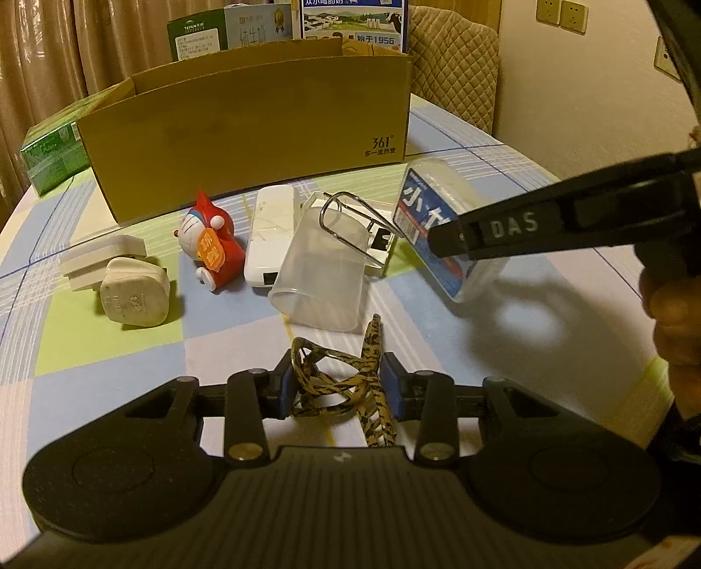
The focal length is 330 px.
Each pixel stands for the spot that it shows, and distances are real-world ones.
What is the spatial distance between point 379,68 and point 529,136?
788mm

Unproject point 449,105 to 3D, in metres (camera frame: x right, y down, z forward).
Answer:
(0.293, -0.472, 0.770)

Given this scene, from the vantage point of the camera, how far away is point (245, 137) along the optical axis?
10.90 inches

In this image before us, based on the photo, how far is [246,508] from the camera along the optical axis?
1.73 inches

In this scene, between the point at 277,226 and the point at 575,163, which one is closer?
the point at 277,226

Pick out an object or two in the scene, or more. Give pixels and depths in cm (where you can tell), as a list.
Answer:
- checked tablecloth (526, 307): 21.0 cm
- leopard-print hair clip (351, 390): 16.4 cm
- wire clip (352, 198)
- clear plastic case (431, 257)

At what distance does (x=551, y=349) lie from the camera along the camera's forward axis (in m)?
0.184

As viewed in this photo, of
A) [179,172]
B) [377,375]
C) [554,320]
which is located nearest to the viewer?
[377,375]

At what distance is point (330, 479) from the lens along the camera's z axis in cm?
5.3

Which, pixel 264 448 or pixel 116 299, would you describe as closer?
pixel 264 448

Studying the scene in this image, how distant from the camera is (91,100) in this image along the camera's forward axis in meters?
0.412

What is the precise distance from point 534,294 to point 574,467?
20.2 centimetres

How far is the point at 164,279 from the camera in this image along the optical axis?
0.648 feet

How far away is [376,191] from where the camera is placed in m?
0.316

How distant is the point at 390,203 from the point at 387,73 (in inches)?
5.22

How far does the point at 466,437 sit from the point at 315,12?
73.5cm

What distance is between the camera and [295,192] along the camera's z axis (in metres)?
0.279

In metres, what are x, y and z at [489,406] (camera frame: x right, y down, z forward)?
(0.042, 0.036, 0.081)
